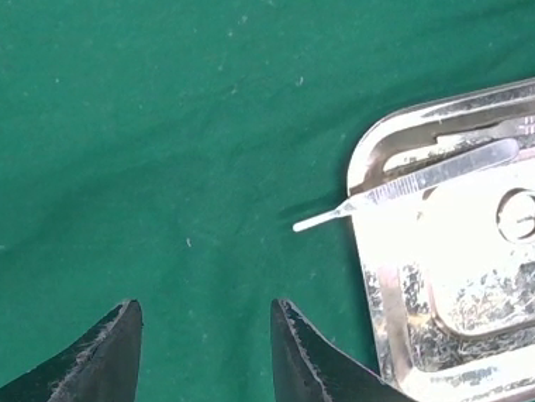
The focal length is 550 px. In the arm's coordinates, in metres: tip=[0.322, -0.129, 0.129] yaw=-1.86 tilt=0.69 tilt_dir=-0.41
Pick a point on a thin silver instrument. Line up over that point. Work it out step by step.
Thin silver instrument: at (496, 154)
Where the gripper would land: (191, 230)
Offset right in the picture ≈ 0.151 m
Offset up in the picture ≈ 0.036 m
Picture right, in the arm's axes = (cos(yaw), sin(yaw)) = (cos(-1.86), sin(-1.86)) = (-0.285, -0.958)
Picture up, in the arm's axes = (-sin(yaw), cos(yaw)) = (0.958, -0.285)
Move = offset right * picture right + offset up * picture up = 0.151 * (-0.285, -0.958) + 0.036 * (0.958, -0.285) = (-0.009, -0.155) m
Goal = tip + move = (0.322, -0.129) + (-0.009, -0.155) = (0.313, -0.284) m
Length of the move = sqrt((-0.009)^2 + (-0.155)^2) = 0.155 m
Lined up already (within 0.02 m)? 0.155 >= 0.02, so no
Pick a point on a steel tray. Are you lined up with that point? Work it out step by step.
Steel tray: at (468, 303)
Where the gripper would land: (191, 230)
Offset right in the picture ≈ 0.143 m
Offset up in the picture ≈ -0.041 m
Picture right, in the arm's axes = (cos(yaw), sin(yaw)) = (cos(-1.86), sin(-1.86)) = (-0.285, -0.958)
Picture up, in the arm's axes = (-sin(yaw), cos(yaw)) = (0.958, -0.285)
Move = offset right * picture right + offset up * picture up = 0.143 * (-0.285, -0.958) + (-0.041) * (0.958, -0.285) = (-0.080, -0.125) m
Goal = tip + move = (0.322, -0.129) + (-0.080, -0.125) = (0.242, -0.254) m
Length of the move = sqrt((-0.080)^2 + (-0.125)^2) = 0.148 m
Lined up (within 0.02 m)? 0.148 >= 0.02, so no
